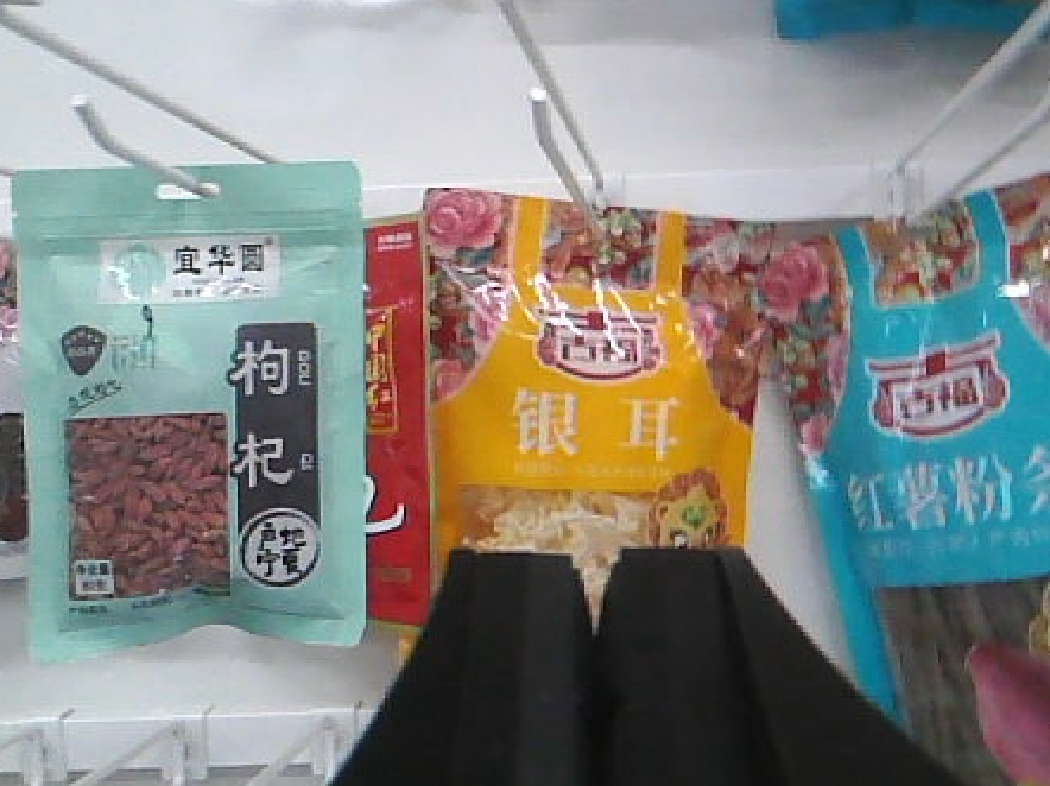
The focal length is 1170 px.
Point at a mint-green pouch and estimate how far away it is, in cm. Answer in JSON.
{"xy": [193, 340], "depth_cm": 46.4}
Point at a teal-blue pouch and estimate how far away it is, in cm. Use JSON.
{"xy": [953, 347], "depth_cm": 58.7}
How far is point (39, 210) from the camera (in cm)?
46.6
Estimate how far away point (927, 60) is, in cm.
67.6
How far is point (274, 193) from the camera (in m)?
0.468
